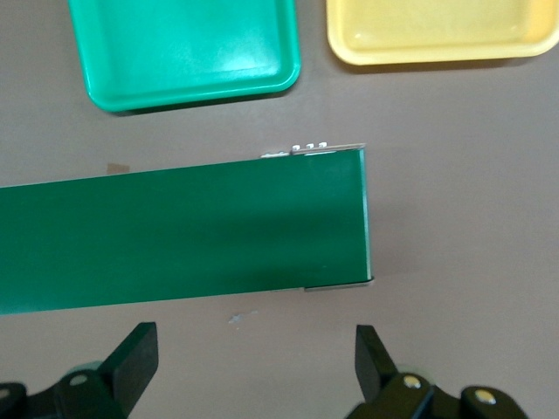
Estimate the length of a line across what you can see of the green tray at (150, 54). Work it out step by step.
Real size ≈ 25.3 cm
Edge pixels: (79, 55), (299, 55)
Size in the image = 299 - 79 = 220 px
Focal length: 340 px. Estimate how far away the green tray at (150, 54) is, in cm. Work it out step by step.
Depth = focal length × real size / size in the image = 340 × 25.3 / 220 = 39.1 cm
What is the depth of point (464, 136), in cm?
42.1
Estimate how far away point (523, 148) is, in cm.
42.2
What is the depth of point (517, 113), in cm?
41.4
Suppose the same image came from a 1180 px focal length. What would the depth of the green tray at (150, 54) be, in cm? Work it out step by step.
Depth = focal length × real size / size in the image = 1180 × 25.3 / 220 = 135.7 cm
